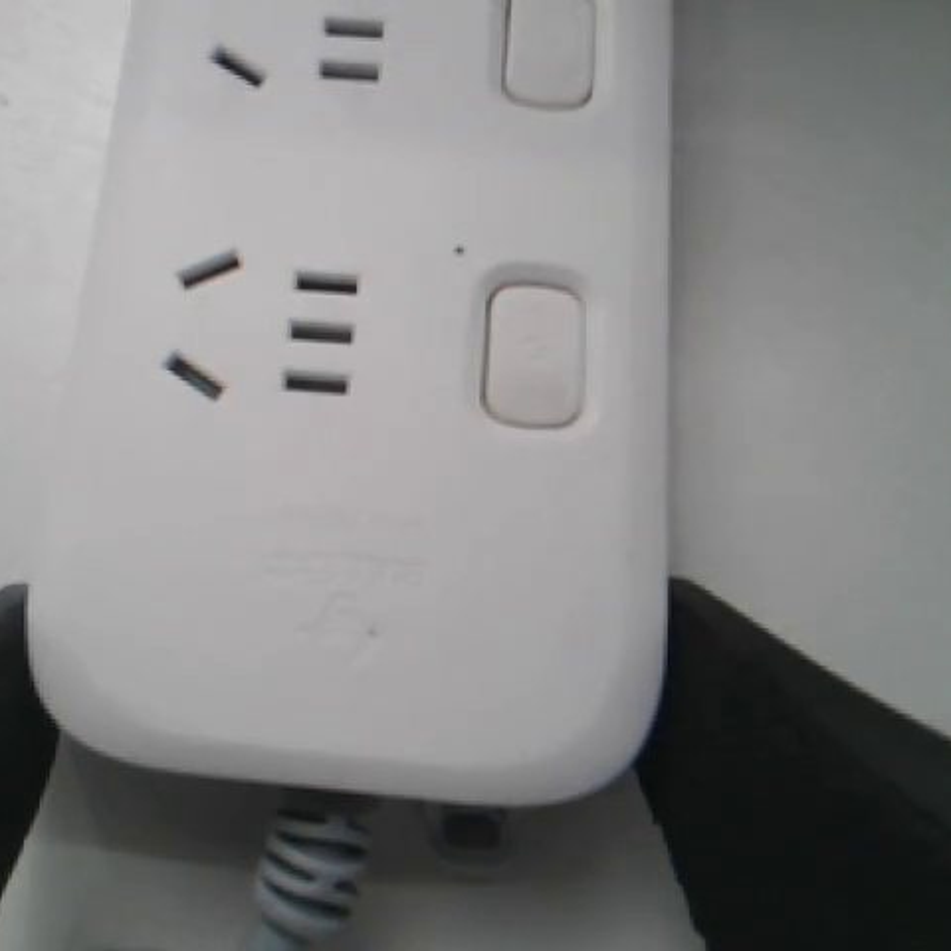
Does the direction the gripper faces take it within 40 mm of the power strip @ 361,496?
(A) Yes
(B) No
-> (A)
